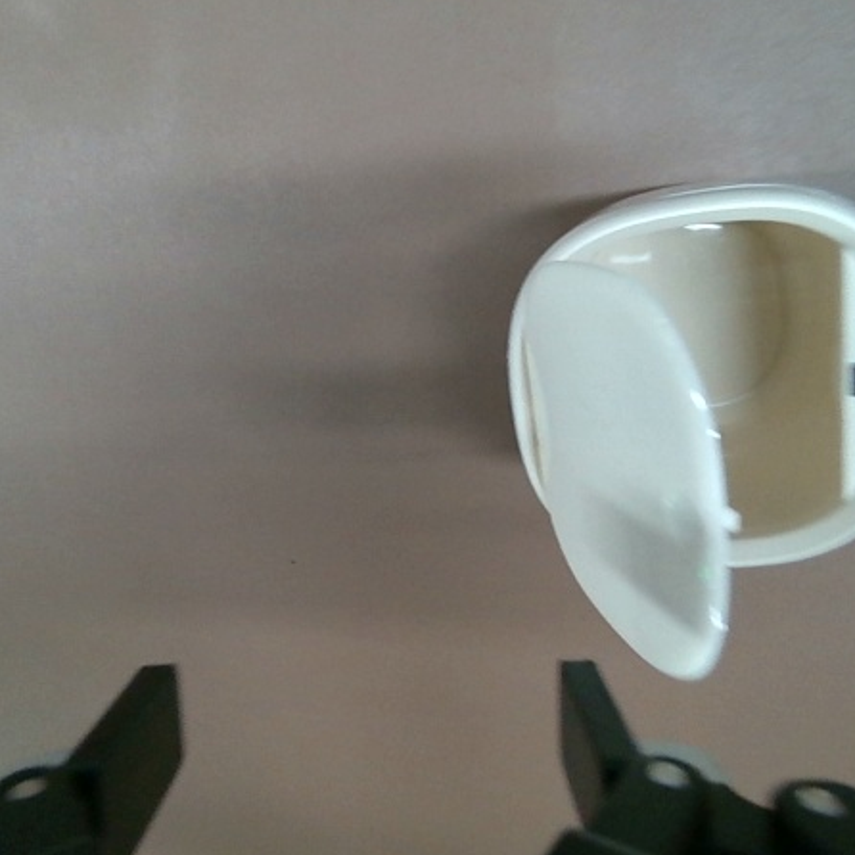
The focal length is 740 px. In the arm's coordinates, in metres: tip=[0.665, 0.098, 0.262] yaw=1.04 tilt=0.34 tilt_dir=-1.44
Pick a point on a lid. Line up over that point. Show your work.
Lid: at (629, 466)
Going straight down, the gripper lands at: (535, 351)
Offset right in the image ≈ 0.050 m
Offset up in the image ≈ 0.013 m (measured parallel to the ground, though from here the point appears below the landing spot)
Image right, in the arm's axes = (cos(yaw), sin(yaw)) = (cos(1.04), sin(1.04)) = (0.506, 0.862)
Image up, in the arm's axes = (-sin(yaw), cos(yaw)) = (-0.862, 0.506)
Move = offset right * image right + offset up * image up = 0.050 * (0.506, 0.862) + 0.013 * (-0.862, 0.506) = (0.014, 0.050) m
Target = tip + move = (0.665, 0.098) + (0.014, 0.050) = (0.679, 0.148) m
Distance to move = sqrt(0.014^2 + 0.050^2) = 0.052 m
Lined up already (within 0.02 m)? 0.052 >= 0.02, so no
